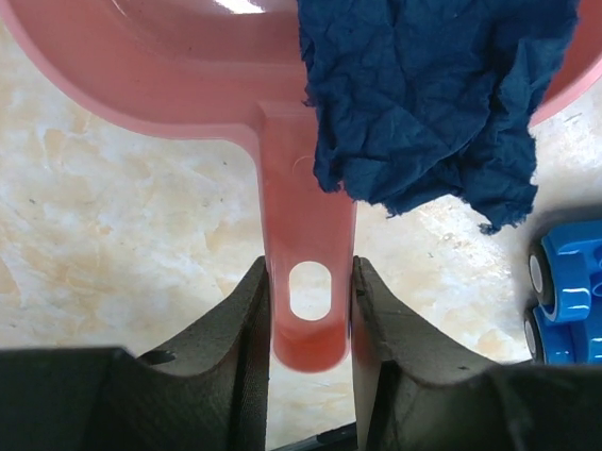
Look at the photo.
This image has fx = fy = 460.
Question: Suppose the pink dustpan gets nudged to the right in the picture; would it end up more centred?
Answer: yes

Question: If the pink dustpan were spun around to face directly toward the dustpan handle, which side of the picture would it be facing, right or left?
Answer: right

